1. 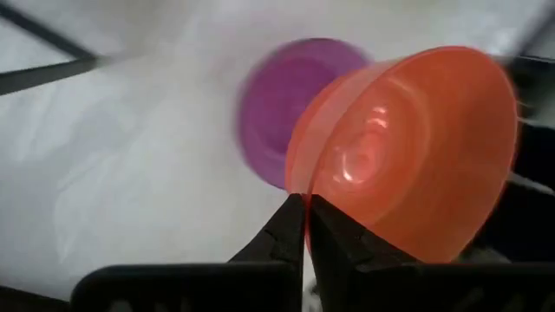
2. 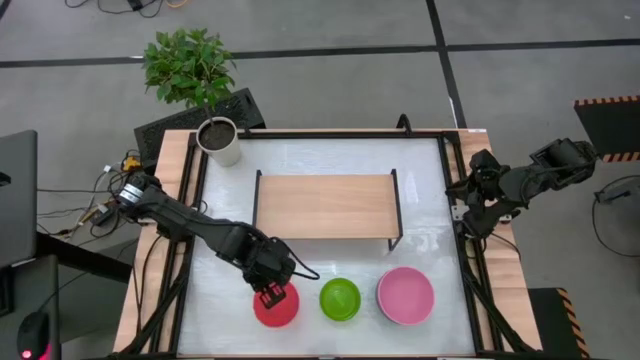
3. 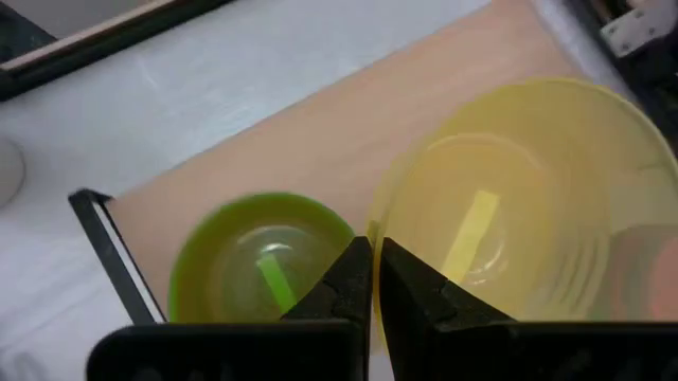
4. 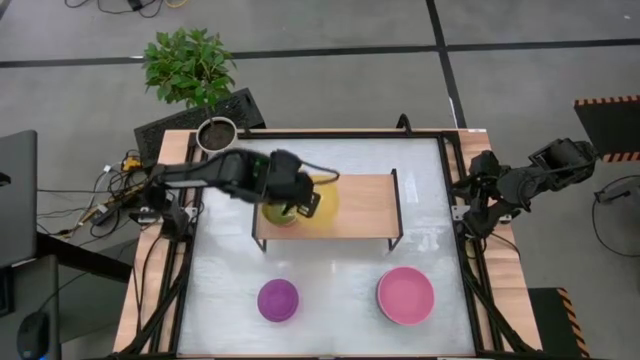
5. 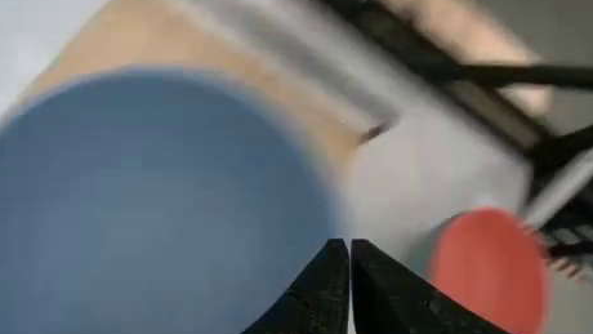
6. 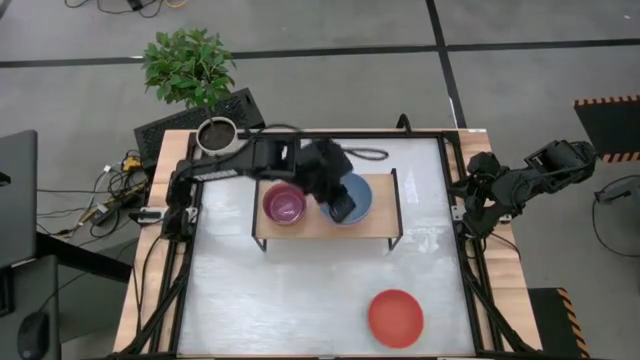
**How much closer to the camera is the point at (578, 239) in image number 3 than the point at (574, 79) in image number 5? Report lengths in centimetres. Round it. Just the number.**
32

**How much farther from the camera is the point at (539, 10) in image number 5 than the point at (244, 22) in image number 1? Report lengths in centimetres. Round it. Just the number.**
186

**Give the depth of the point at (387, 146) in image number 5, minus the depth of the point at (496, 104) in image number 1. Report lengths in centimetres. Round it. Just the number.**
38

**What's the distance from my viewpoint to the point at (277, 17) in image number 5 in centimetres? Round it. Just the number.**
50

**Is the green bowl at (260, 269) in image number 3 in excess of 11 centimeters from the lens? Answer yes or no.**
yes

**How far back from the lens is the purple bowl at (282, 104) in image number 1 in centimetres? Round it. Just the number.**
25

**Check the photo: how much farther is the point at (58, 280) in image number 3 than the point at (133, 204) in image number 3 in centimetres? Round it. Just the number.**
12

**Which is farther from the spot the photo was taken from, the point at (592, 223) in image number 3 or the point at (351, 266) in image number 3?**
point at (592, 223) in image number 3

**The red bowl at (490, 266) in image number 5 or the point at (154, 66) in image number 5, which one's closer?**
point at (154, 66) in image number 5

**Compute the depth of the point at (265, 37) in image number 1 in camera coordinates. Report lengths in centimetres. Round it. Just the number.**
23

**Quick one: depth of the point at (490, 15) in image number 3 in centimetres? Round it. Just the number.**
32

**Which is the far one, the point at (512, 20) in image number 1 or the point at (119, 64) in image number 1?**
point at (512, 20) in image number 1

